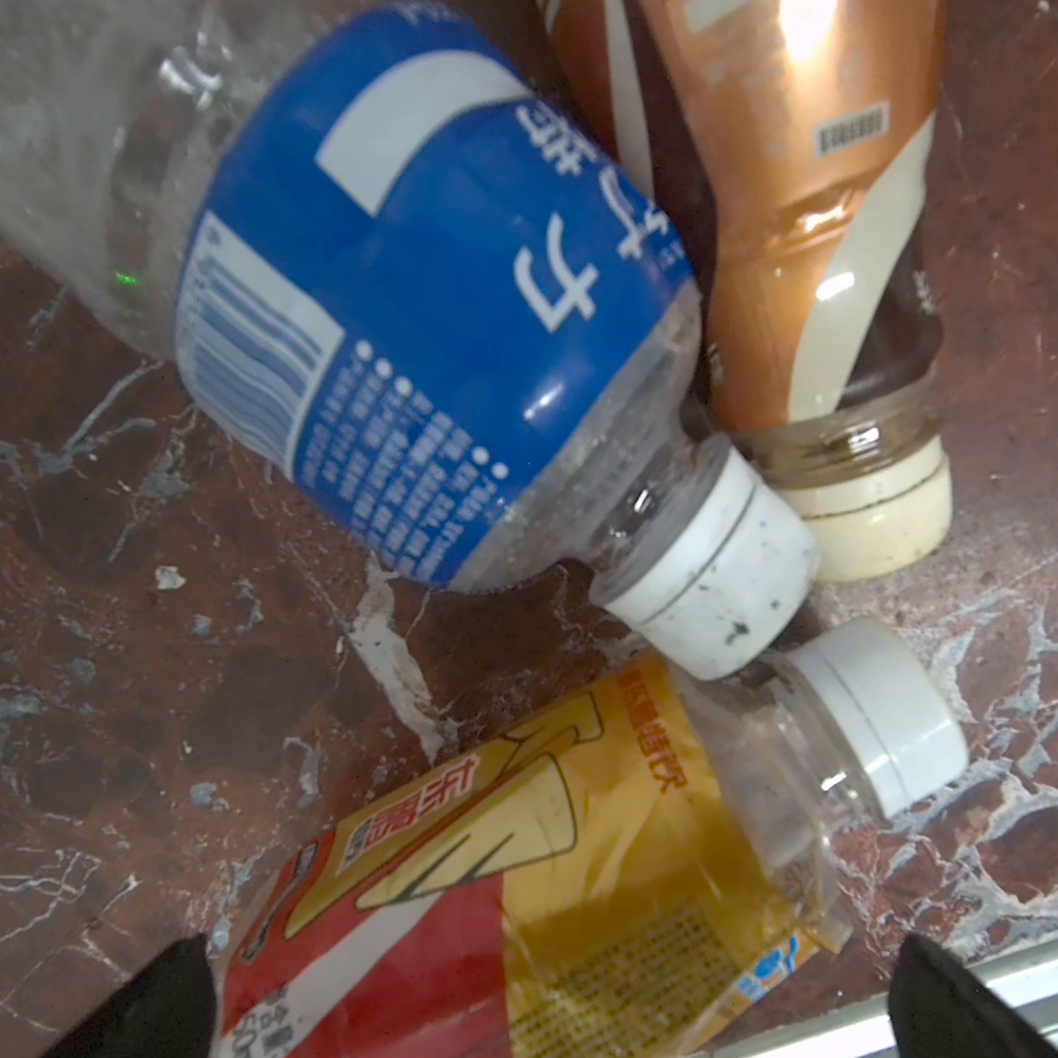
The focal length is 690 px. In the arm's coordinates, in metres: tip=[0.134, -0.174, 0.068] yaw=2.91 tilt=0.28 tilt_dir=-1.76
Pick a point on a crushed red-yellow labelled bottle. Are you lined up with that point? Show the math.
Crushed red-yellow labelled bottle: pixel (529, 936)
Spot straight below the gripper: (544, 956)
Error right in the image ≈ -0.002 m
Error up in the image ≈ 0.001 m
Image right, in the arm's axes = (cos(yaw), sin(yaw)) = (cos(2.91), sin(2.91)) = (-0.973, 0.230)
Image up, in the arm's axes = (-sin(yaw), cos(yaw)) = (-0.230, -0.973)
Move = error right × image right + error up × image up = -0.002 × (-0.973, 0.230) + 0.001 × (-0.230, -0.973) = (0.002, -0.001) m
Goal = tip + move = (0.134, -0.174) + (0.002, -0.001) = (0.136, -0.175) m
Distance to move = √(0.002² + (-0.001)²) = 0.002 m
Lined up (within 0.02 m)? 0.002 < 0.02, so yes
